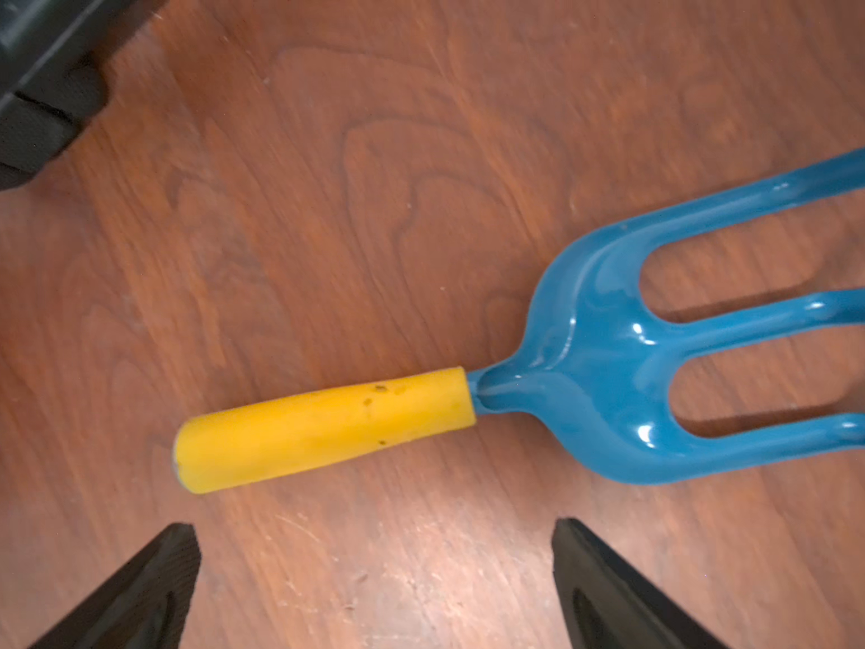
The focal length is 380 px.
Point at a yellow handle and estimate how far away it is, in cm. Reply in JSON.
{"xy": [321, 429], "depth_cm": 12.0}
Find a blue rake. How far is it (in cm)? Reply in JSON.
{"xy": [607, 378], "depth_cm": 11.2}
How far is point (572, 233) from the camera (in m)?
0.120
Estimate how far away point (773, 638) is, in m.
0.111
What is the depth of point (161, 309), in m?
0.158
